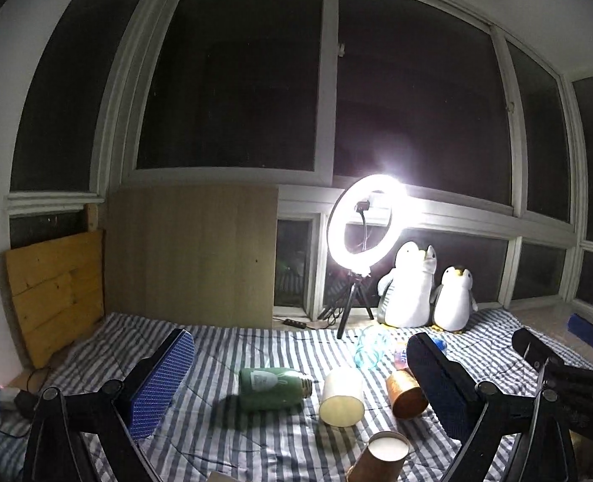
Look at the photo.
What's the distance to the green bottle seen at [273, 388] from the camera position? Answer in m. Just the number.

0.390

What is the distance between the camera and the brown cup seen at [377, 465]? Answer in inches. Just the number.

8.2

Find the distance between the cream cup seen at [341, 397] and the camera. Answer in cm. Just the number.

35.8

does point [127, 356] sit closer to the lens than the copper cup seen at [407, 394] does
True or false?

false

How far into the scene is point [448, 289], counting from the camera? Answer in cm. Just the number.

73.8

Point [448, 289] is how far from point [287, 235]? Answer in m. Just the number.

0.574

